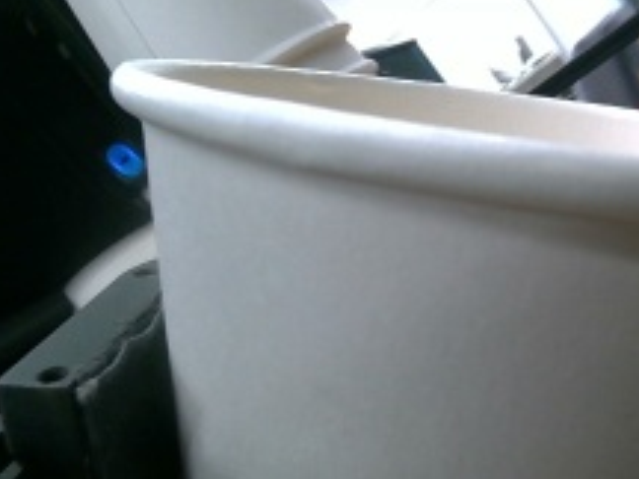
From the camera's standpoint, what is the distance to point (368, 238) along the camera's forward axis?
0.048 m

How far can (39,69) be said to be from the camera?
163.2 cm

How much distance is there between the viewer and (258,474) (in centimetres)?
6.4

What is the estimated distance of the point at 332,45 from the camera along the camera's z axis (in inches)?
8.78

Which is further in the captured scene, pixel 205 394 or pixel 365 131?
pixel 205 394

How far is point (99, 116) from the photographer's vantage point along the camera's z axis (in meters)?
1.661

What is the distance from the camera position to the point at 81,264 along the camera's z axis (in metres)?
1.413

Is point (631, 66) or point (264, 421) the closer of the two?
point (264, 421)

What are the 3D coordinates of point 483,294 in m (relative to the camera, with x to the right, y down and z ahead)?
(0.012, 0.004, 0.046)

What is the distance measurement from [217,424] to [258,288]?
1.9 cm

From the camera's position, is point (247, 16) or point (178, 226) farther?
point (247, 16)

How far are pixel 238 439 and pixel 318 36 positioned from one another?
0.580ft

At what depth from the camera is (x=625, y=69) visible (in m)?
3.139

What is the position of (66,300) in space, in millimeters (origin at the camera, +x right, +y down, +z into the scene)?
(-482, 119, 1335)

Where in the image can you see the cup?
[507,368]

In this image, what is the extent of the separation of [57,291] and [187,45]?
48.48 inches

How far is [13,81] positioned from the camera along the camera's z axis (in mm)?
1569

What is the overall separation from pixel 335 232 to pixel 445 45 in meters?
4.820
